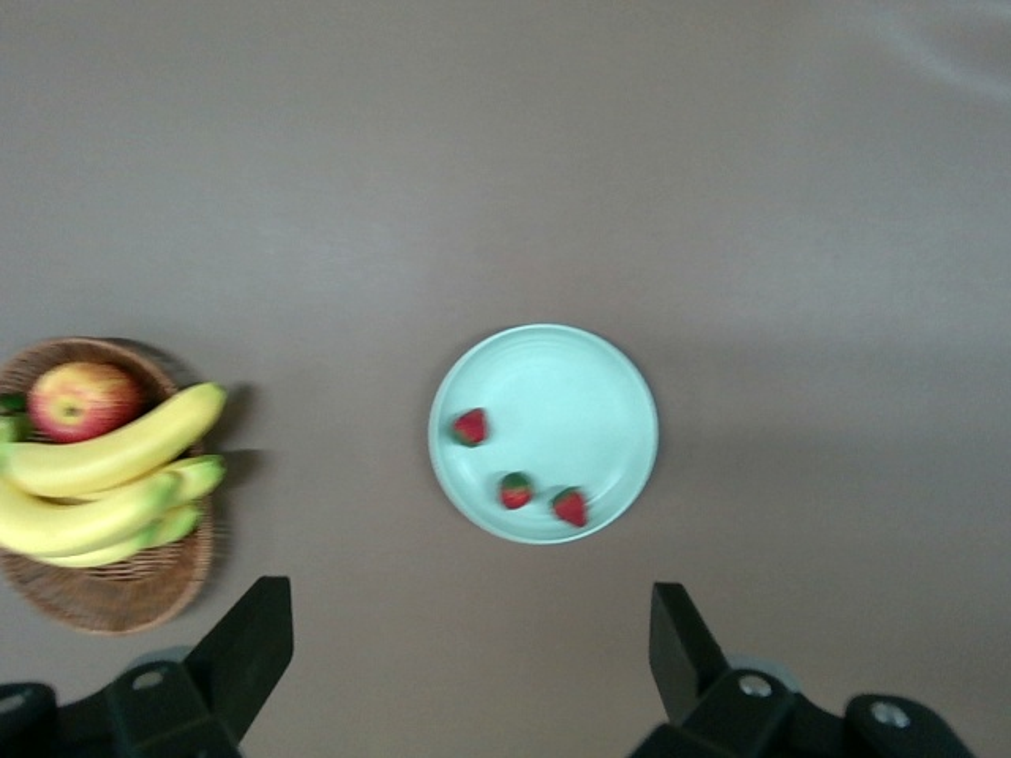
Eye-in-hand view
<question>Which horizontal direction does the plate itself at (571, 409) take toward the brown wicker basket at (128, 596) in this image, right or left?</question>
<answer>Left.</answer>
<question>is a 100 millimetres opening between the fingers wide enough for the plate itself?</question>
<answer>No.</answer>
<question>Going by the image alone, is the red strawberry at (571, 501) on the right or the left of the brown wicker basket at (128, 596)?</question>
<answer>Right.</answer>
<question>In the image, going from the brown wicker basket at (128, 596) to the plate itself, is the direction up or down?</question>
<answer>Up.</answer>
